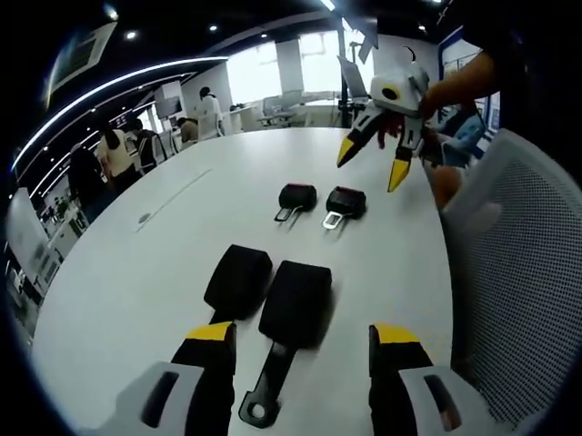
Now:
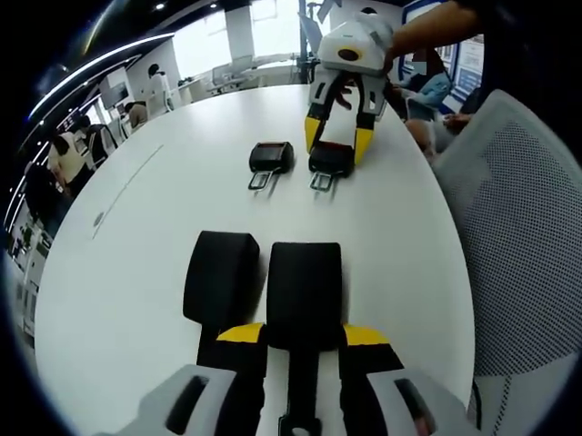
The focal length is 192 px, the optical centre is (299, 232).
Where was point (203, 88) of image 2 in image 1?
[253, 117]
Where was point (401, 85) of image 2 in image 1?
[438, 130]
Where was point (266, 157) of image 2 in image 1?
[293, 196]
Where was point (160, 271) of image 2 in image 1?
[192, 269]
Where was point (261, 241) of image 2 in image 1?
[274, 260]
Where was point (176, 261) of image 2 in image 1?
[207, 264]
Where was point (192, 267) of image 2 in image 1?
[219, 267]
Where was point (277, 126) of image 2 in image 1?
[310, 169]
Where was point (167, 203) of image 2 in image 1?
[208, 219]
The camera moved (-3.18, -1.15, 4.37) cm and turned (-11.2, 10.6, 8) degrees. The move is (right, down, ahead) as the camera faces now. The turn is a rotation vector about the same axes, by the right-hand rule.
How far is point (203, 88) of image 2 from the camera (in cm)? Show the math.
In image 1: (253, 117)
Lens distortion: too large to triangulate
Estimated depth ≈ 264.3 cm
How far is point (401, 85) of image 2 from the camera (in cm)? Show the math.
In image 1: (438, 130)
Lens distortion: too large to triangulate
Estimated depth ≈ 123.6 cm
